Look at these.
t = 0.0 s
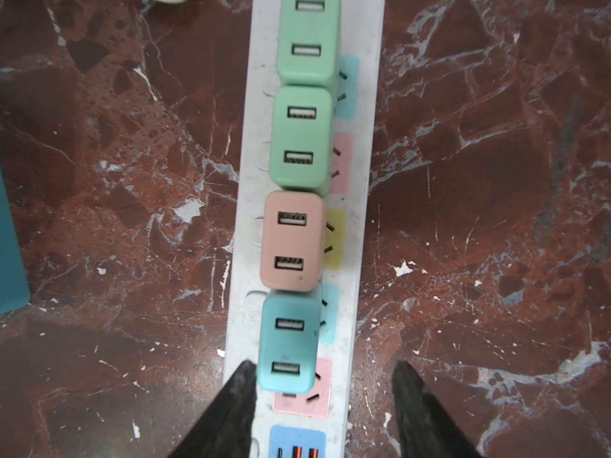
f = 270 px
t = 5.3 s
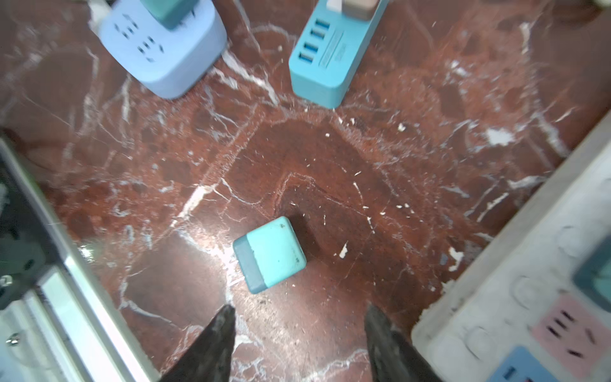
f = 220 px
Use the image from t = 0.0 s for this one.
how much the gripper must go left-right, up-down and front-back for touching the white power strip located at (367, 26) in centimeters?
3 cm to the right, then 11 cm up, then 13 cm forward
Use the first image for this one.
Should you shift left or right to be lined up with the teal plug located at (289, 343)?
left
